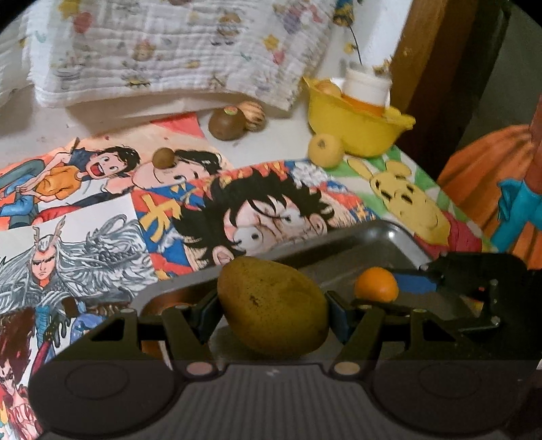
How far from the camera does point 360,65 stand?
12.98 inches

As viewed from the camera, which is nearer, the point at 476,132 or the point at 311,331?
the point at 311,331

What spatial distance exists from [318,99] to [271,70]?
3.60 inches

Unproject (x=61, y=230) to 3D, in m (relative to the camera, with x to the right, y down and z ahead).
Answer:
(-0.216, -0.004, 0.187)

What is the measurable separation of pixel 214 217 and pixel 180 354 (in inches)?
7.68

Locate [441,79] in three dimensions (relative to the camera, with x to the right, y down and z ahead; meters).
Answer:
(0.405, -0.375, 0.418)

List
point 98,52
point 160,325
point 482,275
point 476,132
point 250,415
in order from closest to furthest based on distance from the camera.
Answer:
1. point 250,415
2. point 160,325
3. point 482,275
4. point 98,52
5. point 476,132

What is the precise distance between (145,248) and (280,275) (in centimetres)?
14.0

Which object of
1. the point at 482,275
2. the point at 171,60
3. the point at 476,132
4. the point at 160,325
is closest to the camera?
the point at 160,325

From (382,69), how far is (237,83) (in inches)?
9.37

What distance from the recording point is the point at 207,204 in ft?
0.859

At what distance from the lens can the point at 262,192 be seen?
0.290 metres

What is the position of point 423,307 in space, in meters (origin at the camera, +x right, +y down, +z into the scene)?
(0.155, 0.076, 0.220)

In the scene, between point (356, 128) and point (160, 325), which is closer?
point (160, 325)

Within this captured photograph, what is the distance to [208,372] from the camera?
0.056 meters

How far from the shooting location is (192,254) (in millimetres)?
215

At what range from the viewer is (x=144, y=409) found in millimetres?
39

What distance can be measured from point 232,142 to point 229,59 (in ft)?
0.442

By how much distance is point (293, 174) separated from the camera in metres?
0.337

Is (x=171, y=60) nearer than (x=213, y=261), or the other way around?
(x=213, y=261)

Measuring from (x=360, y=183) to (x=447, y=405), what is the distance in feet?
1.195

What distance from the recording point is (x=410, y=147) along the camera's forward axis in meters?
0.569

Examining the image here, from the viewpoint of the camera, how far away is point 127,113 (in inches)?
11.08
